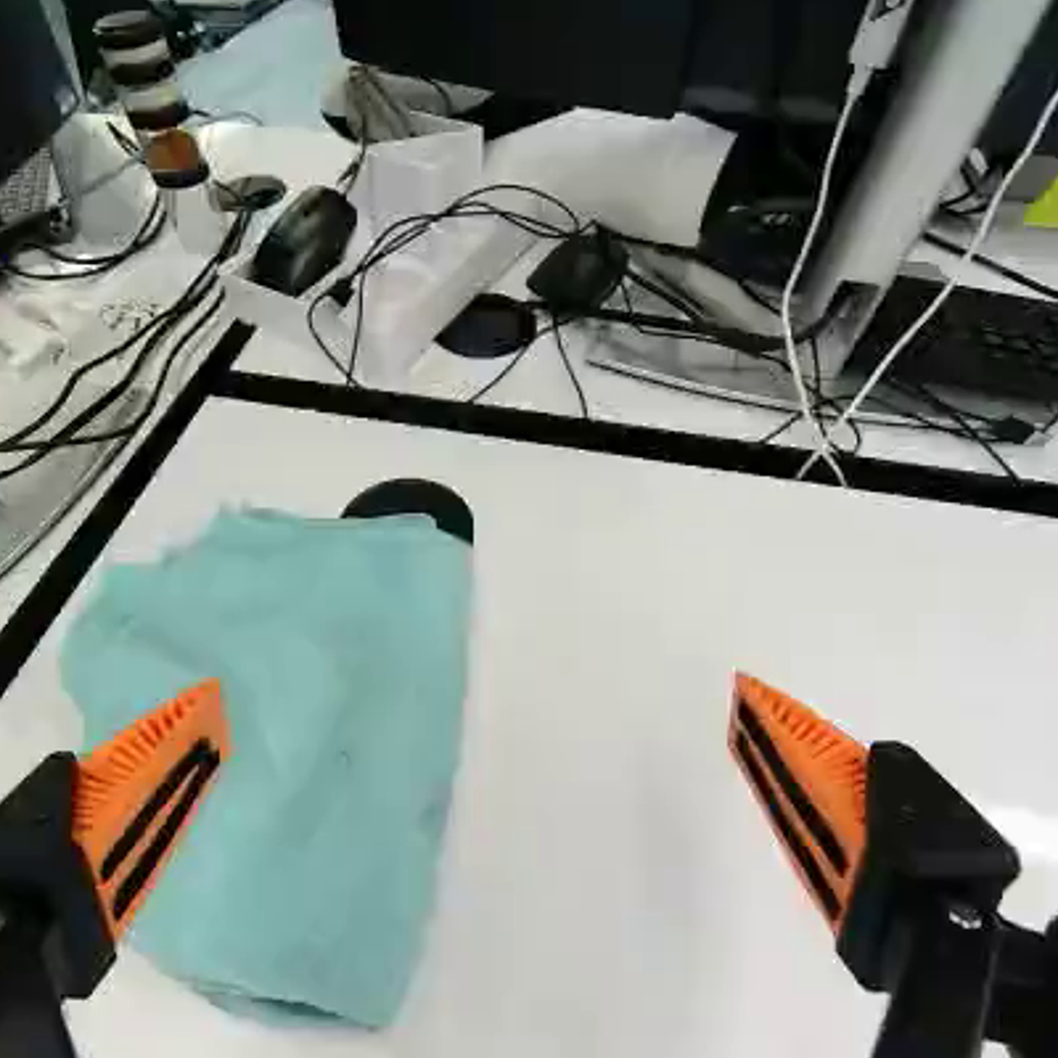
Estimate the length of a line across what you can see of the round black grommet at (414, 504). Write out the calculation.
Real size ≈ 7.5 cm
Opposite edges: (360, 493), (471, 516)
Apparent size = √((471 − 360)² + (516 − 493)²) = 113 px
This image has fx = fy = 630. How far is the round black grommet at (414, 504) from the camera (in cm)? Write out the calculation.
Depth = focal length × real size ÷ apparent size = 630 × 7.5 ÷ 113 = 41.8 cm
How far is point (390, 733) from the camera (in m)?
0.308
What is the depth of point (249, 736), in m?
0.305
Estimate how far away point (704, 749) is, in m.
0.317
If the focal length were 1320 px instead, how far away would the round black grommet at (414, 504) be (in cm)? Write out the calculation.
Depth = focal length × real size ÷ apparent size = 1320 × 7.5 ÷ 113 = 87.6 cm
